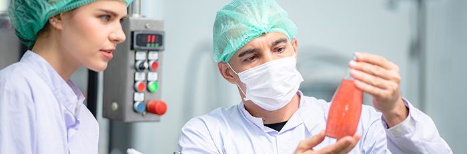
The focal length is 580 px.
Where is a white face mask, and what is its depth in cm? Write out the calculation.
Location: (271, 83)
Edges: (241, 91), (301, 75)
Size in pixels = √((301 - 241)² + (91 - 75)²) = 62 px
True size ≈ 15.6 cm
Distance = focal length · true size / size in pixels = 580 · 15.6 / 62 = 145.9 cm
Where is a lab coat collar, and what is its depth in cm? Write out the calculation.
Location: (56, 83)
Edges: (26, 51), (79, 108)
Size in pixels = √((79 - 26)² + (108 - 51)²) = 78 px
True size ≈ 15.5 cm
Distance = focal length · true size / size in pixels = 580 · 15.5 / 78 = 115.3 cm
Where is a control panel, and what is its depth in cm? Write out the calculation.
Location: (136, 73)
Edges: (128, 121), (145, 18)
Size in pixels = √((145 - 128)² + (121 - 18)²) = 104 px
True size ≈ 31.0 cm
Distance = focal length · true size / size in pixels = 580 · 31.0 / 104 = 172.9 cm
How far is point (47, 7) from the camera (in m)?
1.130
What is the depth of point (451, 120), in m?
2.347
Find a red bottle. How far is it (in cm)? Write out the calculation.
Location: (345, 109)
Edges: (338, 138), (354, 54)
Size in pixels = √((354 - 338)² + (138 - 54)²) = 86 px
True size ≈ 17.0 cm
Distance = focal length · true size / size in pixels = 580 · 17.0 / 86 = 114.7 cm
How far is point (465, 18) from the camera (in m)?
2.317
